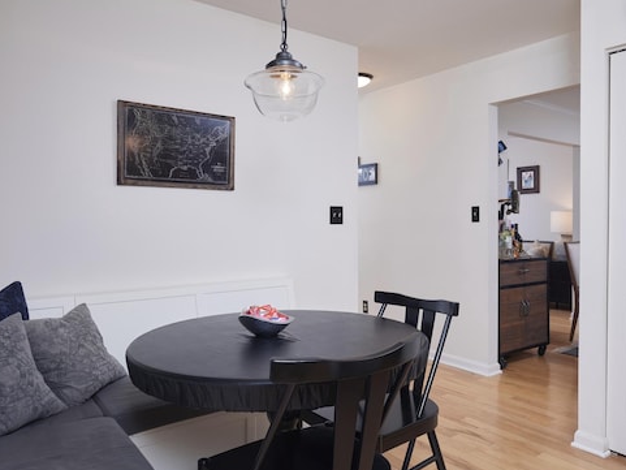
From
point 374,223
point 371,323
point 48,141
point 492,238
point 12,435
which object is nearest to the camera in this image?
point 12,435

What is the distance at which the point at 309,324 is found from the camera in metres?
1.99

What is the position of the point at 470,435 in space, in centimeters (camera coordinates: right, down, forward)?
(87, 111, 264)

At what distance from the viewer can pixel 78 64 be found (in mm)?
2433

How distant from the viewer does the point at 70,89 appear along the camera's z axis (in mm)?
2415

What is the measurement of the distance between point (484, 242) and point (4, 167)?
3086mm

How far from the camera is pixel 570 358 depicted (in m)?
4.10

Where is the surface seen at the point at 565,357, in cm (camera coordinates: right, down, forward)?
(222, 108, 415)

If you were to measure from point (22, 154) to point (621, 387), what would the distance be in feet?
10.1

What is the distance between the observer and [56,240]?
238 centimetres

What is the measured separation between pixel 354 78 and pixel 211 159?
1.27 metres

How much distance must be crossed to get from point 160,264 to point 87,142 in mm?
717

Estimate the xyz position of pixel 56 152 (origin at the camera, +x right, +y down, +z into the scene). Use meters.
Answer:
(-1.22, -0.39, 2.38)

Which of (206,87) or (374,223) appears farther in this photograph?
(374,223)

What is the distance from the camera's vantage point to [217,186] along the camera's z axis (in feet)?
9.35

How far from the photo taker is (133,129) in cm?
257

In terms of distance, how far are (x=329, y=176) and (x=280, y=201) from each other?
43 centimetres

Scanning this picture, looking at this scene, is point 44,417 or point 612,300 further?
point 612,300

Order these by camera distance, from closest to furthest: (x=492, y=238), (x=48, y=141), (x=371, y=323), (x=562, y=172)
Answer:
1. (x=371, y=323)
2. (x=48, y=141)
3. (x=492, y=238)
4. (x=562, y=172)

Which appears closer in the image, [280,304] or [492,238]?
[280,304]

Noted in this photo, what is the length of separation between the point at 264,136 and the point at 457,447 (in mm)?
2092

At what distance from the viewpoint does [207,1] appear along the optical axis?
9.10 feet

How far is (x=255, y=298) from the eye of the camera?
9.47ft
